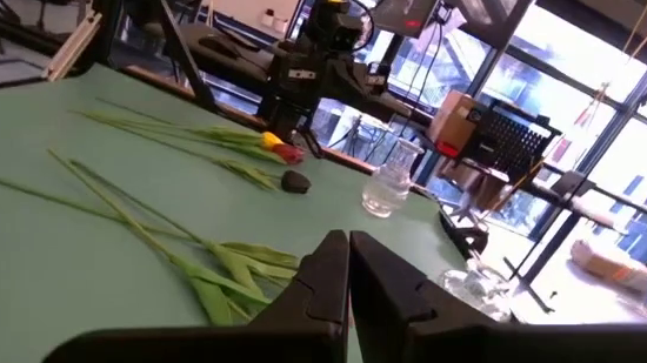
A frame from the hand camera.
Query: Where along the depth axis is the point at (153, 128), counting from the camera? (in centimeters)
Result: It's roughly 57 centimetres from the lens.
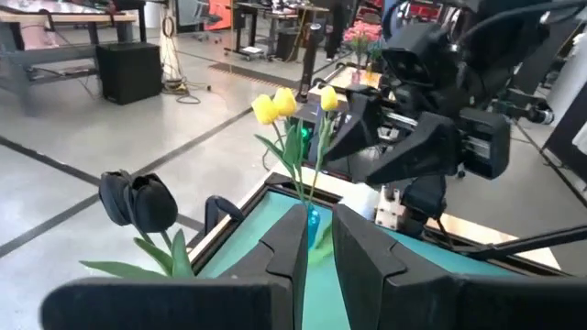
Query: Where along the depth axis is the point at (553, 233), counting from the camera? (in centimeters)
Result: It's roughly 58 centimetres from the lens.
